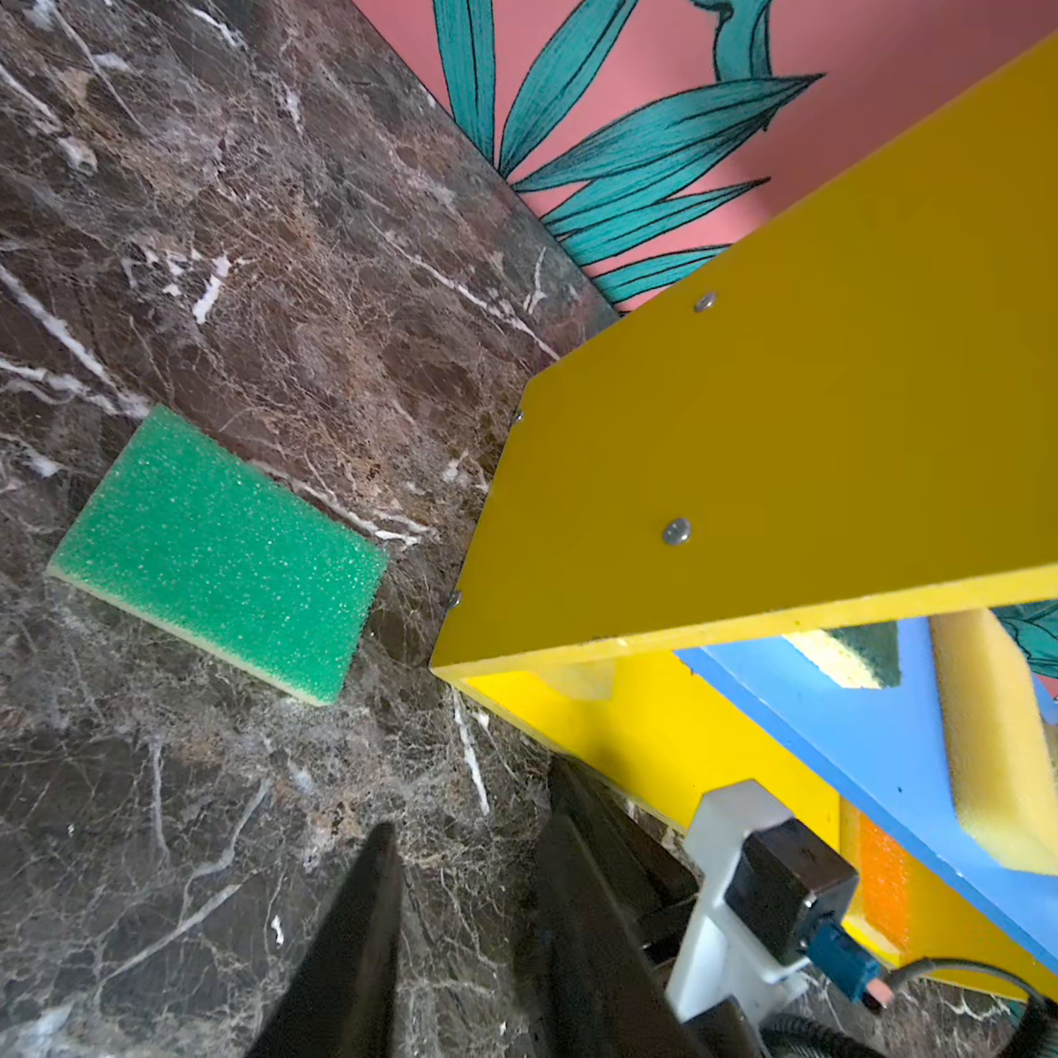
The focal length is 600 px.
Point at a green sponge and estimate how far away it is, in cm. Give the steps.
Location: (197, 545)
Edges: (99, 486), (364, 619)
Size in the image = √((364 − 99)² + (619 − 486)²) = 297 px
Actual size ≈ 11.2 cm
Depth = focal length × actual size ÷ size in the image = 600 × 11.2 ÷ 297 = 22.6 cm
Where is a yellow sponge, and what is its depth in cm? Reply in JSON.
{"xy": [990, 714], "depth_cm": 29.9}
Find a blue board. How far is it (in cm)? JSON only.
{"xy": [867, 736], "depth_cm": 25.7}
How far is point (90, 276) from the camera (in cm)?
25.0
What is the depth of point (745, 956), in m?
0.213
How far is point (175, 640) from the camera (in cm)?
23.3
